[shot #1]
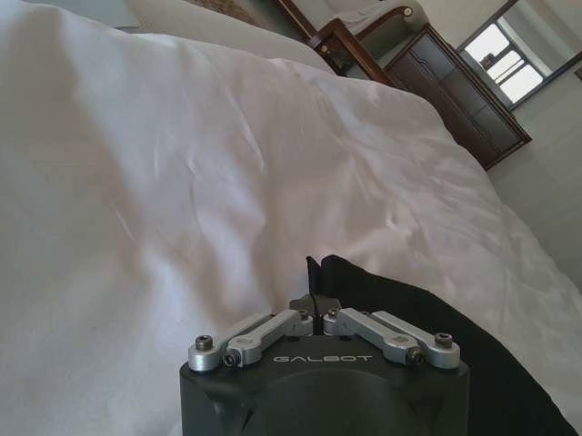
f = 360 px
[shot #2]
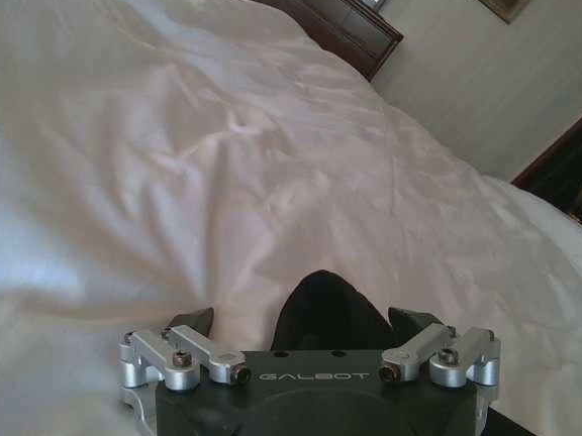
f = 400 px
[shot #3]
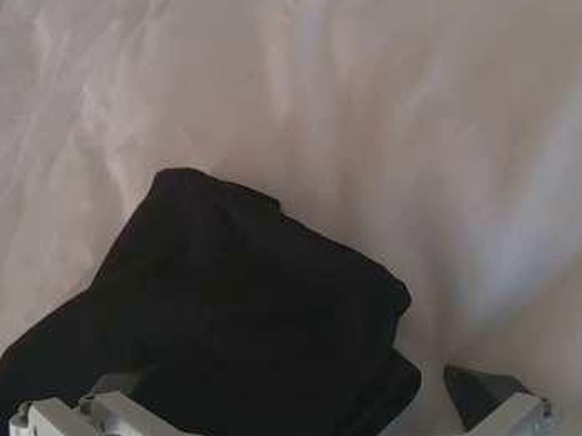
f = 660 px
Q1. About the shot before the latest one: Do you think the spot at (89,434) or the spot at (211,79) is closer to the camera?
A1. the spot at (89,434)

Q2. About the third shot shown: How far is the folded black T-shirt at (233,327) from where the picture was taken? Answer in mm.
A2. 244 mm

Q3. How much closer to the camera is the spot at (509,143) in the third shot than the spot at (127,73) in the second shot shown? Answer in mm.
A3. 96 mm

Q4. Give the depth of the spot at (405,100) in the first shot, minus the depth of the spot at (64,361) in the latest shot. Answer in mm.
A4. 723 mm

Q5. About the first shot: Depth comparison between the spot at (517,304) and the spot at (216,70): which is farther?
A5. the spot at (517,304)

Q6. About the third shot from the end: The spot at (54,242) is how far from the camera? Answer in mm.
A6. 146 mm

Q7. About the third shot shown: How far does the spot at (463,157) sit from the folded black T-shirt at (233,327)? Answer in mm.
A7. 104 mm

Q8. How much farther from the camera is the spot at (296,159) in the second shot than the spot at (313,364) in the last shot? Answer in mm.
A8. 185 mm

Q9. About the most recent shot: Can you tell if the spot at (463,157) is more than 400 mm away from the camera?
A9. no

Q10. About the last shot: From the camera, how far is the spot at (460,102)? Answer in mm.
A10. 251 mm

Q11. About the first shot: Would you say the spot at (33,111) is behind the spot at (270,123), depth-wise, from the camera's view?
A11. no

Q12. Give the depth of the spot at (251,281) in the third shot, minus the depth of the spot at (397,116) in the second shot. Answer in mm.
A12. -967 mm

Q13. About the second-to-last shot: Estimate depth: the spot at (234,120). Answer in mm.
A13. 400 mm

